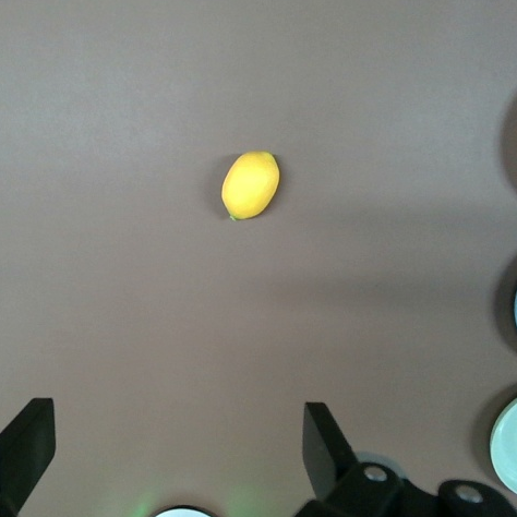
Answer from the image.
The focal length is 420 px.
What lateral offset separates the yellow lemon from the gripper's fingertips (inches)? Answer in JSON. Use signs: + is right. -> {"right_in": 2.5}
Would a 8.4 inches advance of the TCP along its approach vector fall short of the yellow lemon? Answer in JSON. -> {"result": true}
